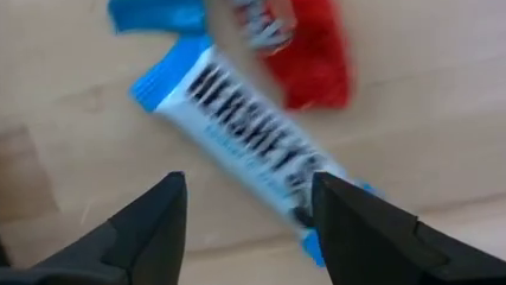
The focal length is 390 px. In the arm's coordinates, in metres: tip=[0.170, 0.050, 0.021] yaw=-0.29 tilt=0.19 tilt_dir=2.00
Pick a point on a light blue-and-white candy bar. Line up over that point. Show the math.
Light blue-and-white candy bar: at (248, 143)
Where the gripper would land: (253, 161)
Gap right in the image ~ -0.002 m
Gap up in the image ~ 0.007 m
Image right, in the arm's axes = (cos(yaw), sin(yaw)) = (cos(-0.29), sin(-0.29)) = (0.958, -0.286)
Image up, in the arm's axes = (-sin(yaw), cos(yaw)) = (0.286, 0.958)
Move = gap right * image right + gap up * image up = -0.002 * (0.958, -0.286) + 0.007 * (0.286, 0.958) = (0.000, 0.007) m
New position = tip + move = (0.170, 0.050) + (0.000, 0.007) = (0.170, 0.057) m
Length of the move = sqrt(0.000**2 + 0.007**2) = 0.007 m
Lined up before the move (within 0.02 m)? 0.007 < 0.02, so yes
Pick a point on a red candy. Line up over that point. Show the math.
Red candy: at (277, 4)
Where the gripper would land: (253, 161)
Gap right in the image ~ 0.006 m
Gap up in the image ~ 0.052 m
Image right, in the arm's axes = (cos(yaw), sin(yaw)) = (cos(-0.29), sin(-0.29)) = (0.958, -0.286)
Image up, in the arm's axes = (-sin(yaw), cos(yaw)) = (0.286, 0.958)
Move = gap right * image right + gap up * image up = 0.006 * (0.958, -0.286) + 0.052 * (0.286, 0.958) = (0.021, 0.048) m
New position = tip + move = (0.170, 0.050) + (0.021, 0.048) = (0.191, 0.098) m
Length of the move = sqrt(0.021**2 + 0.048**2) = 0.052 m
Lined up before the move (within 0.02 m)? 0.052 >= 0.02, so no
